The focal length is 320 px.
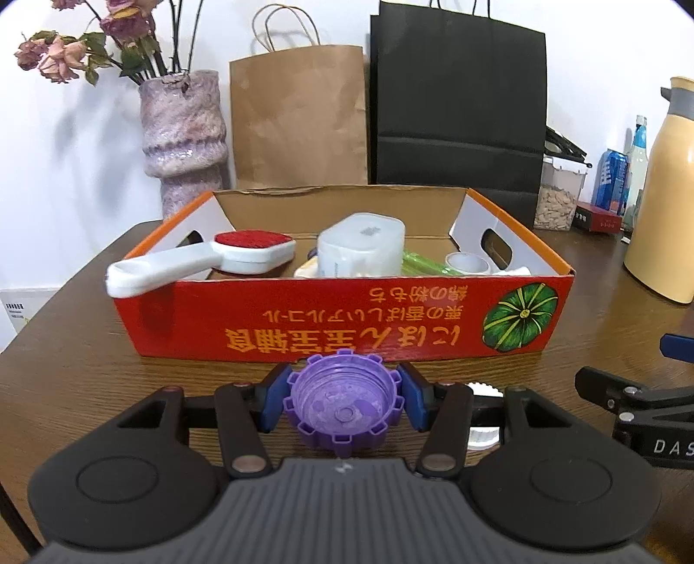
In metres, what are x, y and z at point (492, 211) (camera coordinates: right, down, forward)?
(0.156, -0.083, 0.311)

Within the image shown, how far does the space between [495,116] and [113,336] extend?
51.8cm

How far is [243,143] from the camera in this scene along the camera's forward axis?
0.439 m

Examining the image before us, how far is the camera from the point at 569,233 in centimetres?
45.5

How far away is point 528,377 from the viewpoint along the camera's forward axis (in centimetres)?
20.0

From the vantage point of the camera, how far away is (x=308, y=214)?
1.288 feet

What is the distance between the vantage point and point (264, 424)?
0.100 m

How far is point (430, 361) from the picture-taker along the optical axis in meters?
0.219

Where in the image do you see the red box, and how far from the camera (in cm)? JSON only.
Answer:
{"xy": [338, 320], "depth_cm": 19.4}

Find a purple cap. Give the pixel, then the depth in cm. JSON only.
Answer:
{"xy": [342, 405], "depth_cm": 12.6}

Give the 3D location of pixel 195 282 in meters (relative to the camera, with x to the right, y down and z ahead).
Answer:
(-0.089, -0.004, 0.177)

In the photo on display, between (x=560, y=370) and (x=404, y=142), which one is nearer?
(x=560, y=370)

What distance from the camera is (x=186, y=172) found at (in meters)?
0.389

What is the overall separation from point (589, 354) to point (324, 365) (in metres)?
0.230

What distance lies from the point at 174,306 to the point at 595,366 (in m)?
0.317

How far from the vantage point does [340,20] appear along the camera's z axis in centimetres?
38.0

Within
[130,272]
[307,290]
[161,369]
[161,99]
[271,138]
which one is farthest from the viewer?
[271,138]

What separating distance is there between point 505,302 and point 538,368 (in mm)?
67

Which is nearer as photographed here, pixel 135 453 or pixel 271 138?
pixel 135 453
